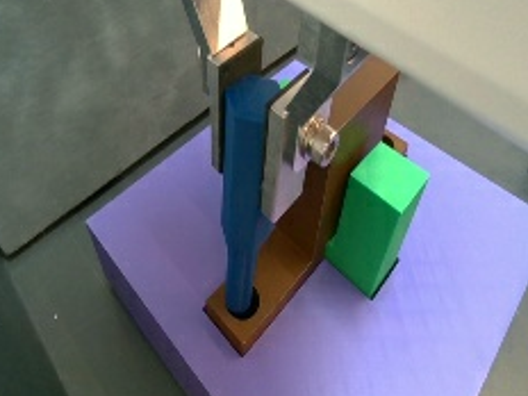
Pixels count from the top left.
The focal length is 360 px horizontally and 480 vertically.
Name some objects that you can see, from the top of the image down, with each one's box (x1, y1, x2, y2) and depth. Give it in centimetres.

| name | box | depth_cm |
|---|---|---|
| brown bracket | [205, 57, 398, 355] | 17.2 |
| green rectangular block | [325, 143, 430, 298] | 17.9 |

